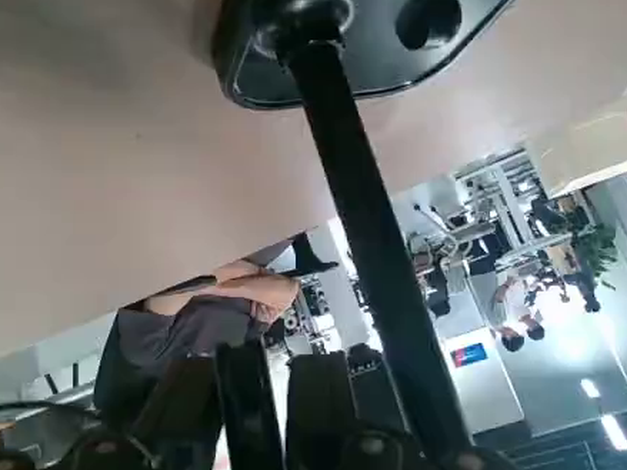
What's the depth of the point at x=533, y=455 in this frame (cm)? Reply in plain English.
Close to 579 cm.
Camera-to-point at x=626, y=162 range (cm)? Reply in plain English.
That's 194 cm.
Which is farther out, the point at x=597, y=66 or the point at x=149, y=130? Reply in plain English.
The point at x=597, y=66 is further away.
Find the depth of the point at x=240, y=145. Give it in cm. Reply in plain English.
33 cm, roughly.
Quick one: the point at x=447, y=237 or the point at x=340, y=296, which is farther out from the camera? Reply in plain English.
The point at x=447, y=237 lies farther out.
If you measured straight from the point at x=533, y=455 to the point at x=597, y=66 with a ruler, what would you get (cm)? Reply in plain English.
About 620 cm.
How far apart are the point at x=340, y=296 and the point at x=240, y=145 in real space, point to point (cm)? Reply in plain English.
About 387 cm apart.
